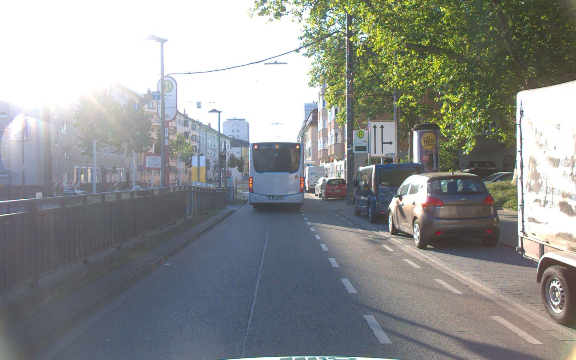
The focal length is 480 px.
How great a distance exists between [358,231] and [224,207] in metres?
10.7

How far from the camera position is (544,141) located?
570 centimetres

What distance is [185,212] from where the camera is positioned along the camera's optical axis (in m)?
13.7

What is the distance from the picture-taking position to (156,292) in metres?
6.58

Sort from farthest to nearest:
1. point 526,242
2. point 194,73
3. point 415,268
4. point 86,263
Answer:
point 194,73 → point 415,268 → point 86,263 → point 526,242

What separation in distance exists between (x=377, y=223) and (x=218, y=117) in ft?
33.6

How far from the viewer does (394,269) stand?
8308mm

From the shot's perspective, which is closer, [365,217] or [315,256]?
[315,256]

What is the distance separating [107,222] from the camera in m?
7.49

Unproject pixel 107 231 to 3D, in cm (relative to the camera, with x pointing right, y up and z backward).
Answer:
(-285, -79, -745)

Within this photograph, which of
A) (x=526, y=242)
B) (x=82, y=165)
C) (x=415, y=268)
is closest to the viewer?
(x=526, y=242)

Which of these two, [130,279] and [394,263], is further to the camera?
[394,263]

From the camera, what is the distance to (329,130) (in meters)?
60.8

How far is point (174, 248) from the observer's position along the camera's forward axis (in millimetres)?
9900

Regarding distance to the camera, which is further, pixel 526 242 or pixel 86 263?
pixel 86 263

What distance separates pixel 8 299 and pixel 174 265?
3.75 m

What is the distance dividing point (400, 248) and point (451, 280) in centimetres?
348

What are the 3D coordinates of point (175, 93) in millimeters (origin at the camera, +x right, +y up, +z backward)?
(-3194, 2166, -13191)

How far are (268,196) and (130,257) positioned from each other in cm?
1359

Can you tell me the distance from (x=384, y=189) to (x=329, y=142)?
45256 mm

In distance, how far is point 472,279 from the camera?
24.6 feet

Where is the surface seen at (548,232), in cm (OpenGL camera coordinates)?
(300, -62, -568)

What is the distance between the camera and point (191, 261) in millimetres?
9021
